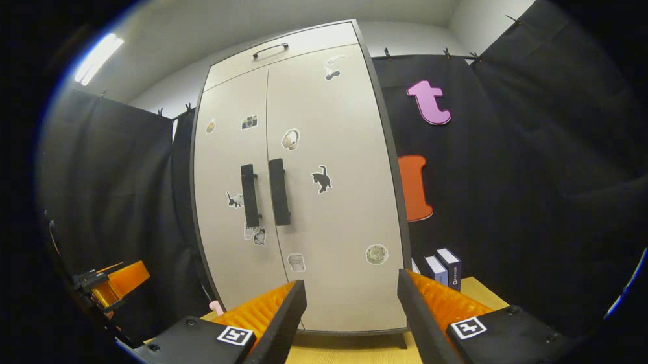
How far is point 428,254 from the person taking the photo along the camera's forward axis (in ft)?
2.547

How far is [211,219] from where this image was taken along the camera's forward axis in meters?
0.450

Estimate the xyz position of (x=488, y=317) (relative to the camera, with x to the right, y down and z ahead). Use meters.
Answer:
(0.071, 0.068, 0.050)

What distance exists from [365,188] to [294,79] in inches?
13.34

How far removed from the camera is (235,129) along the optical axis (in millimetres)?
462

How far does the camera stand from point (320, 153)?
0.400 meters

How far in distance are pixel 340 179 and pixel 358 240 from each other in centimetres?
13.4

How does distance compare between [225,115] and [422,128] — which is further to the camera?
[422,128]

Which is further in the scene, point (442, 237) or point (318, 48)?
point (442, 237)

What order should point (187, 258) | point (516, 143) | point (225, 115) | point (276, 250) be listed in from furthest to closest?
1. point (187, 258)
2. point (516, 143)
3. point (225, 115)
4. point (276, 250)

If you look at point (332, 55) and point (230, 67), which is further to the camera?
point (230, 67)

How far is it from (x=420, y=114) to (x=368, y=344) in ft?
3.370

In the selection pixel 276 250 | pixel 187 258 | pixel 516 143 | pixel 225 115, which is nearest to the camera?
pixel 276 250

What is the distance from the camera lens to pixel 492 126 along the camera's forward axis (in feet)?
2.338

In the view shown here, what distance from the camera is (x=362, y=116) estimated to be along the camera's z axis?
390mm

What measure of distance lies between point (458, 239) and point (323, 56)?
930mm

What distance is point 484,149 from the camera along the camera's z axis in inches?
28.42

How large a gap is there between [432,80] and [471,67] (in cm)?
35.9

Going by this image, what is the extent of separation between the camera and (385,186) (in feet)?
1.202

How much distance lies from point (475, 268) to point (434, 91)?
39.02 inches

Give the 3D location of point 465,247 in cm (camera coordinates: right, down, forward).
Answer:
(62.9, 33.4, 73.0)

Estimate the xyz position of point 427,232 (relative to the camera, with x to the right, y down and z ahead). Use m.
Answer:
(0.440, 0.242, 0.781)

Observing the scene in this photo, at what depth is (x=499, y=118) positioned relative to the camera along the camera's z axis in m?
0.705
